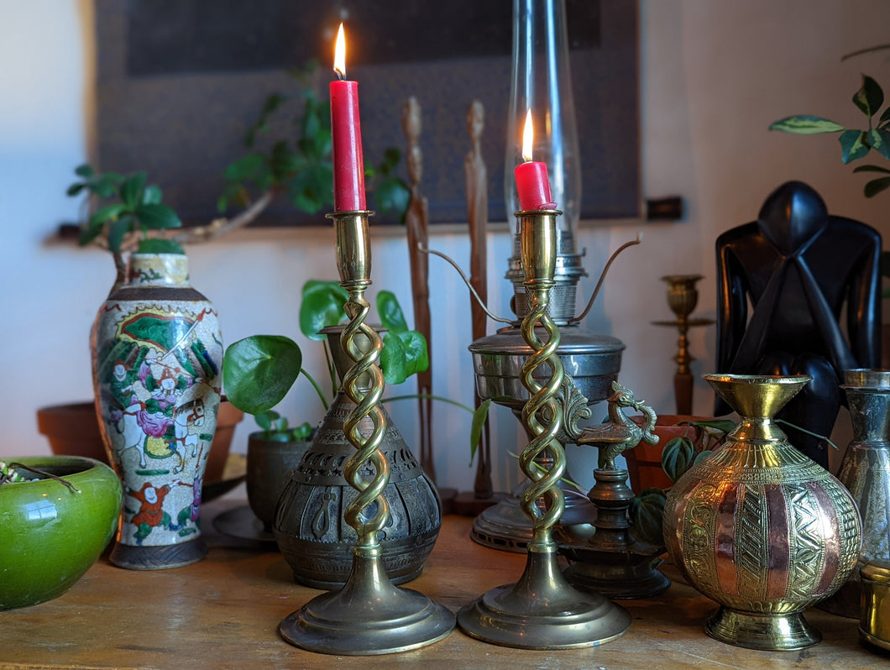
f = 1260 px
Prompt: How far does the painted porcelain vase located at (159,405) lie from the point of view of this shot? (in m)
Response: 1.035 metres

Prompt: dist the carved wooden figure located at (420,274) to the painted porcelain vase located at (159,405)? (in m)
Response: 0.345 metres

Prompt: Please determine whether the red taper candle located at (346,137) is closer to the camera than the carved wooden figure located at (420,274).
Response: yes

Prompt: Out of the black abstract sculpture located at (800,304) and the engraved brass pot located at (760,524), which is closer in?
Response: the engraved brass pot

